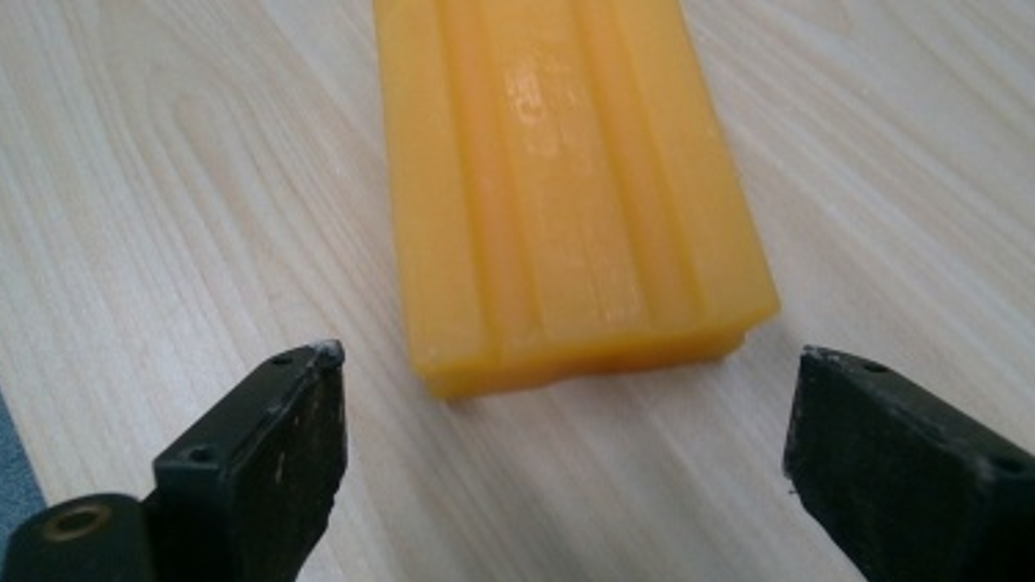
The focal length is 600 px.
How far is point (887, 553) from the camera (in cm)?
7.4
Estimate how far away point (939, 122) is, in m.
0.161
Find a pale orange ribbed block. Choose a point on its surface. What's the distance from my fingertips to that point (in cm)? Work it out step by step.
Where the fingertips would meet: at (554, 365), depth: about 11.2 cm
Pale orange ribbed block: at (583, 266), depth: about 12.0 cm
Forward = object depth - fingertip depth = 12.0 - 11.2 = 0.8 cm
Right of the fingertips: about 0.6 cm
Down from the fingertips: about -1.9 cm
Distance = sqrt(forward^2 + right^2 + down^2) = sqrt(0.8^2 + 0.6^2 + (-1.9)^2) = 2.1 cm
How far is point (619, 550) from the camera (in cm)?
13.2
